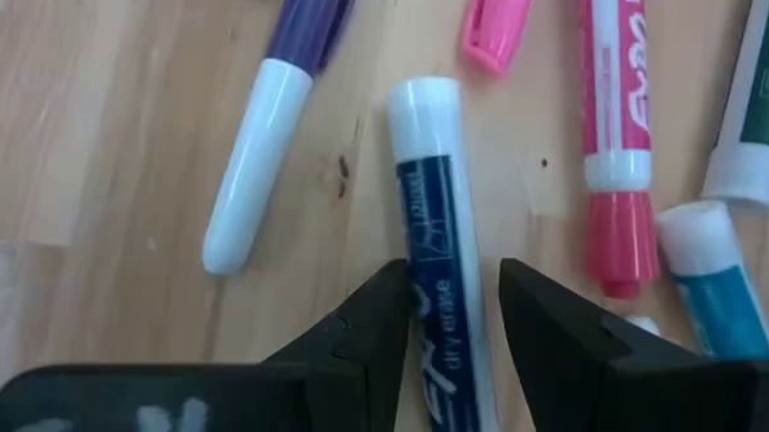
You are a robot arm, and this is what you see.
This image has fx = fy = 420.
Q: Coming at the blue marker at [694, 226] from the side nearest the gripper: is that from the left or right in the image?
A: Left.
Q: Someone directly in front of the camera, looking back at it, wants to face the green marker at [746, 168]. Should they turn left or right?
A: Left.
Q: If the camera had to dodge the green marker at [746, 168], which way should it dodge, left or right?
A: Left.
